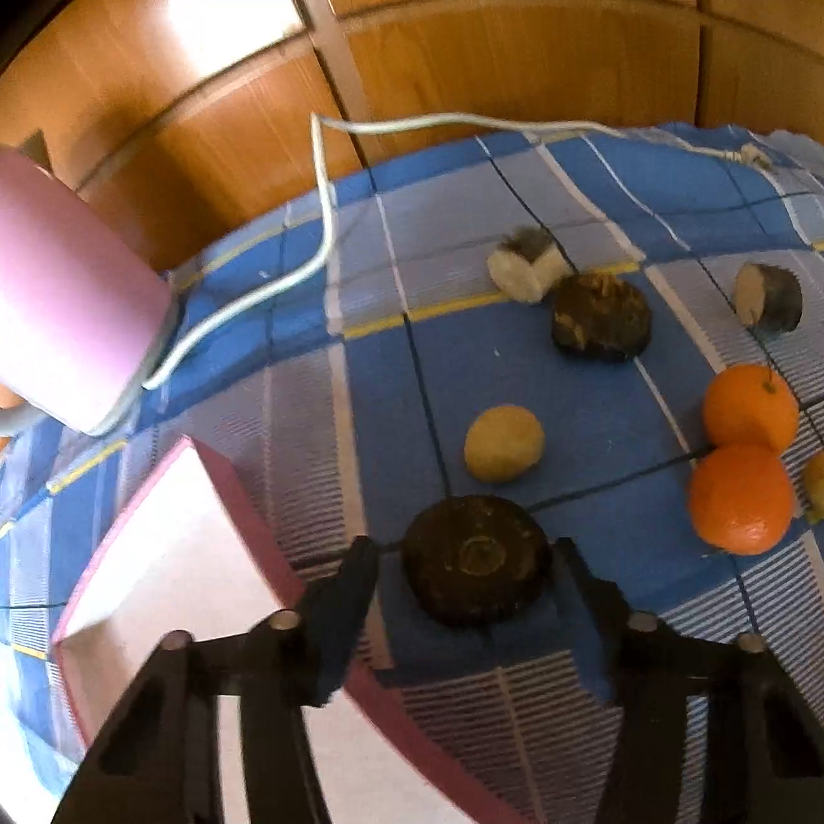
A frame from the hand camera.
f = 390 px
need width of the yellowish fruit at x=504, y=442 2.8cm.
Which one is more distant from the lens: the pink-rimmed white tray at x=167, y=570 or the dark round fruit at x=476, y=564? The pink-rimmed white tray.
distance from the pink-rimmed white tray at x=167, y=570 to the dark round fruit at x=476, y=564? 15.8cm.
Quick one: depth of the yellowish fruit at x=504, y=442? 13.1cm.
